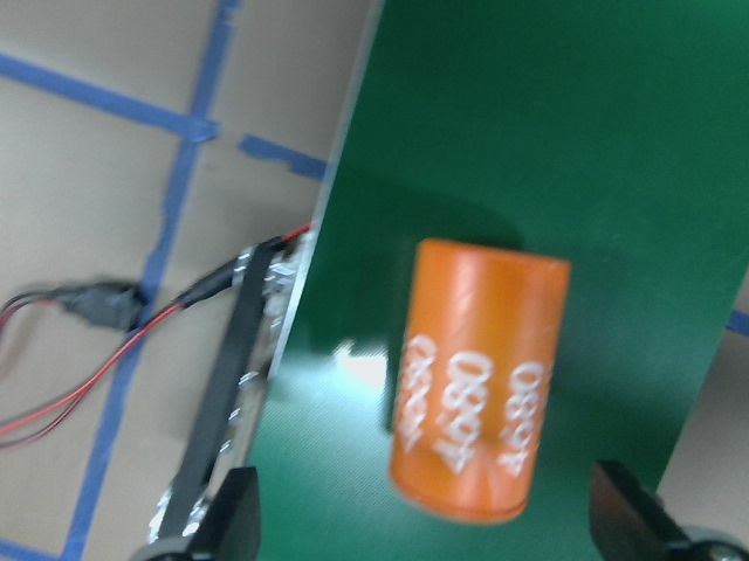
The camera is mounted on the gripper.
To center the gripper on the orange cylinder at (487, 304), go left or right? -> right
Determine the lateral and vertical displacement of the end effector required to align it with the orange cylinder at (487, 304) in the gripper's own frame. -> right 2.0 cm; up 5.1 cm
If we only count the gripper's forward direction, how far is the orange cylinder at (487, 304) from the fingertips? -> 0.7 cm
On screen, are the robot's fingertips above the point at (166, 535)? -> yes
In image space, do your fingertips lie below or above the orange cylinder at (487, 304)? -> below
